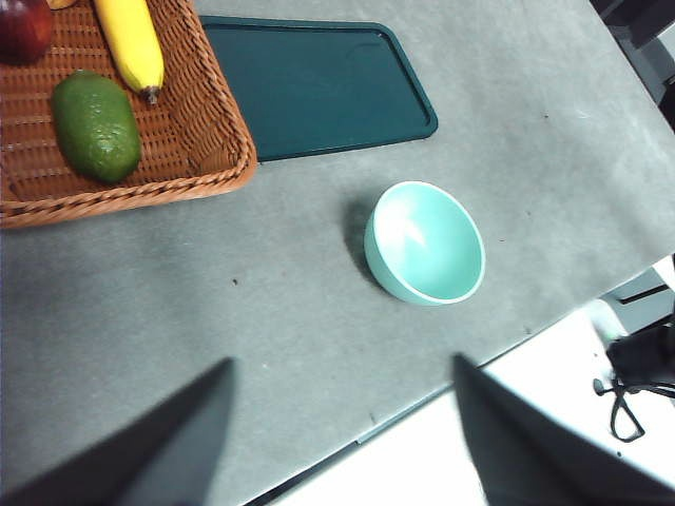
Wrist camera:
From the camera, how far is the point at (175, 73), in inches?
The depth is 15.9 inches.
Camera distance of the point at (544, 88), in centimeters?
That's 74.4 centimeters.
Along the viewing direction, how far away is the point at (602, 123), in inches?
That's 30.9 inches.
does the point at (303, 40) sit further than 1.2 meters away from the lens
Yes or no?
No
